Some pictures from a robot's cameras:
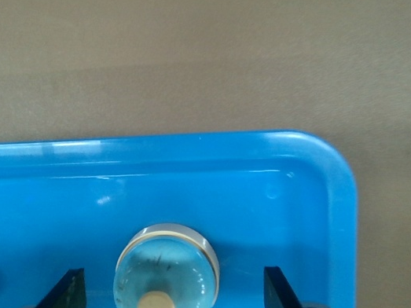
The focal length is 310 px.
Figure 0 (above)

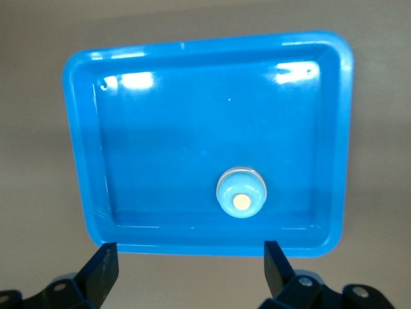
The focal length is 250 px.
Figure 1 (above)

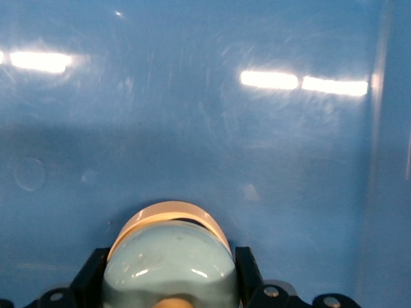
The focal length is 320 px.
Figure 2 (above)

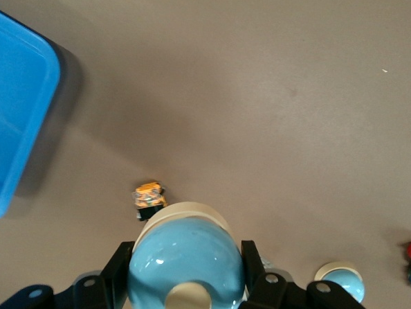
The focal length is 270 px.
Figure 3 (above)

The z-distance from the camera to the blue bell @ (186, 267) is 4.7 in.
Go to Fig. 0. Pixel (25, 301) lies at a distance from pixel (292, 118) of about 8.5 in.
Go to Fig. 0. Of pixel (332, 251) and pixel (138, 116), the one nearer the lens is pixel (332, 251).
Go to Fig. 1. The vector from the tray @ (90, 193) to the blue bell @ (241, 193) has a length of 7.9 in.
